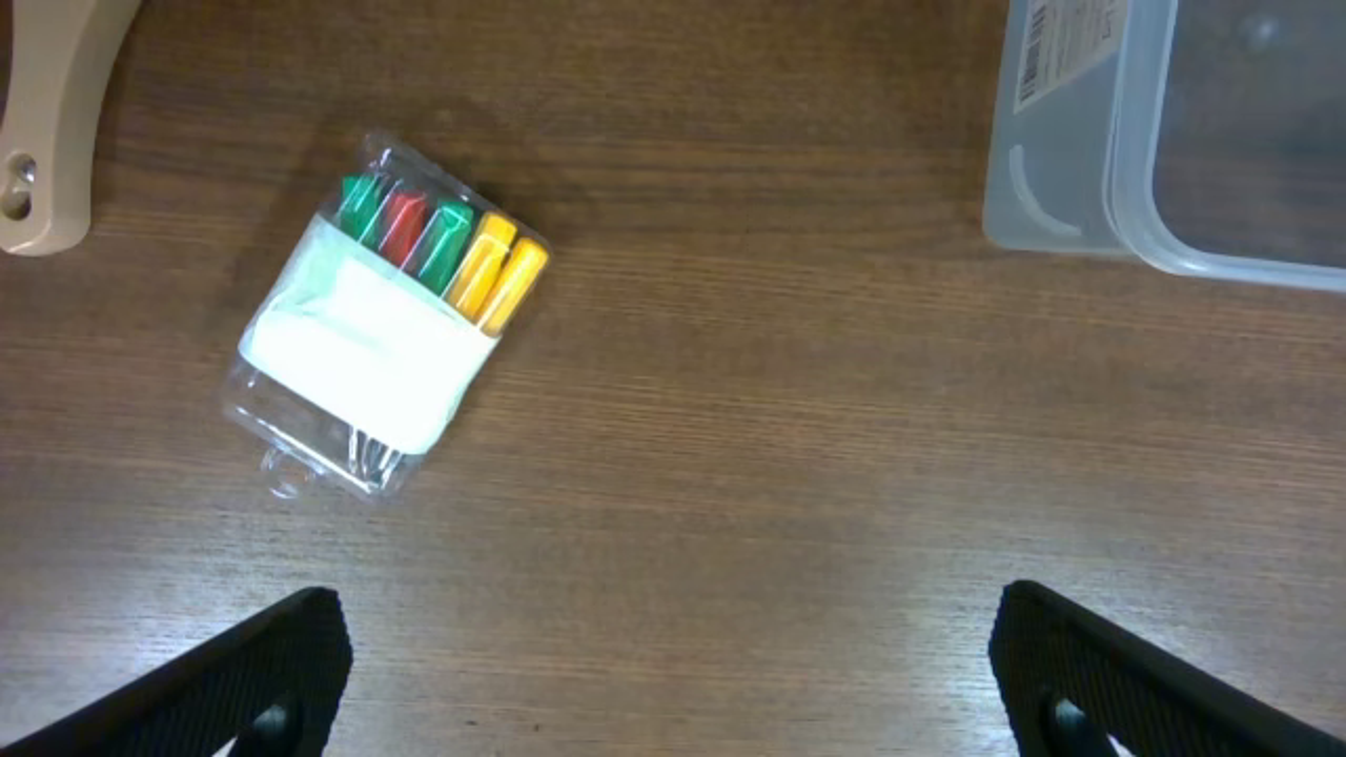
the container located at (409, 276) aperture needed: 6.7 cm
